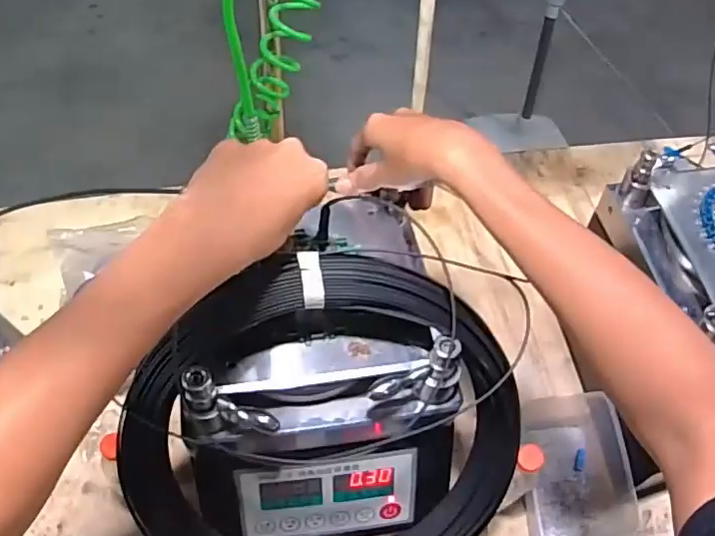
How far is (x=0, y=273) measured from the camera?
2.580 feet

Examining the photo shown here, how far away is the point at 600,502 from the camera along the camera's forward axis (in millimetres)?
639

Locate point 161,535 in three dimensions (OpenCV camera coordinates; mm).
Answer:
(-147, 214, 434)

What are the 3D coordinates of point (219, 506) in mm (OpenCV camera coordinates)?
(-112, 207, 490)

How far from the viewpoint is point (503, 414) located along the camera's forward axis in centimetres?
45.1

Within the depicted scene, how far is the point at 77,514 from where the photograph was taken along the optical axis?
597 mm

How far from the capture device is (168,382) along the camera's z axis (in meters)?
0.41

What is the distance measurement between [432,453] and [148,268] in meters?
0.30

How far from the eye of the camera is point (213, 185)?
362 mm

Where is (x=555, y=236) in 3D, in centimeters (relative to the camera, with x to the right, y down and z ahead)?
(12.6, -1.9, 37.5)

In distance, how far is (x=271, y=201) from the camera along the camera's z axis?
0.37 meters

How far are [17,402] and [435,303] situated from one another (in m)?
0.28

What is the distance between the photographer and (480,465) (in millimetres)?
488

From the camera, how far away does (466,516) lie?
483 mm

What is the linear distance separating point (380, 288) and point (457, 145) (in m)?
0.12
